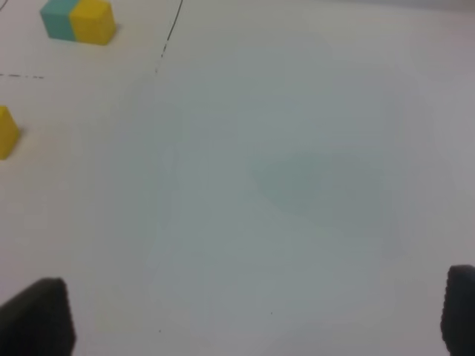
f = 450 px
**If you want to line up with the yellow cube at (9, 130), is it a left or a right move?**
My answer: left.

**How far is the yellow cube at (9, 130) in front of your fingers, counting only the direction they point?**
Close to 0.350 m.

